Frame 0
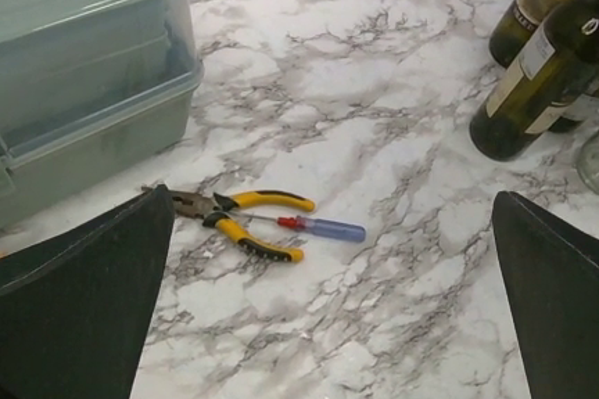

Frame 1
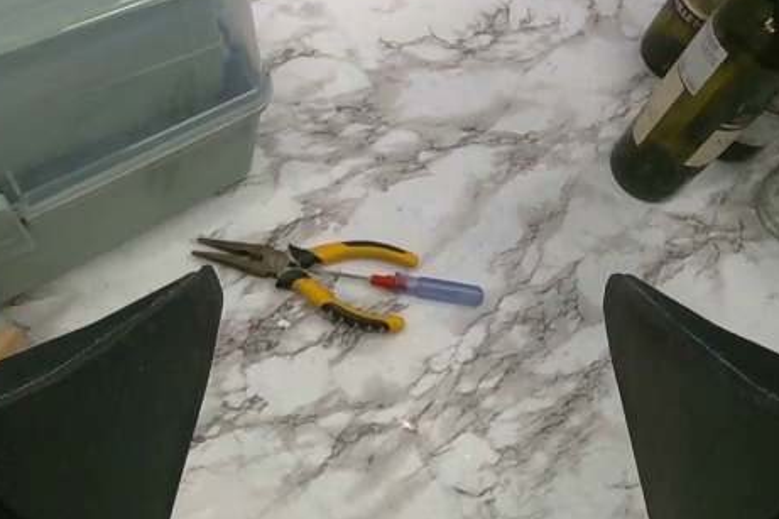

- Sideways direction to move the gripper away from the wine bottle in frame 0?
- left
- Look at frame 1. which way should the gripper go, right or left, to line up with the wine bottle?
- right
